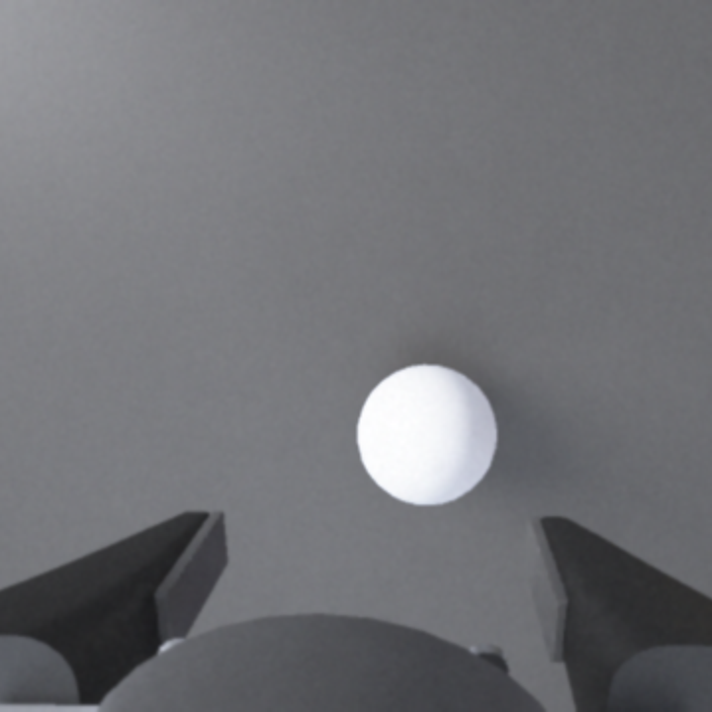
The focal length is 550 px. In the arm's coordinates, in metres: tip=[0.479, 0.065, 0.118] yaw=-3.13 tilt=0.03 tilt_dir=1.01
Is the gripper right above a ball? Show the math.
Ball: at (428, 434)
Spot straight below the gripper: (404, 385)
Error right in the picture ≈ 0.009 m
Error up in the picture ≈ -0.012 m
Picture right, in the arm's axes = (cos(yaw), sin(yaw)) = (cos(-3.13), sin(-3.13)) = (-1.000, -0.012)
Picture up, in the arm's axes = (-sin(yaw), cos(yaw)) = (0.012, -1.000)
Move = error right · picture right + error up · picture up = 0.009 · (-1.000, -0.012) + (-0.012) · (0.012, -1.000) = (-0.009, 0.012) m
New position = tip + move = (0.479, 0.065) + (-0.009, 0.012) = (0.470, 0.077) m
Length of the move = √((-0.009)² + 0.012²) = 0.015 m
Lined up (within 0.02 m)? 0.015 < 0.02, so yes
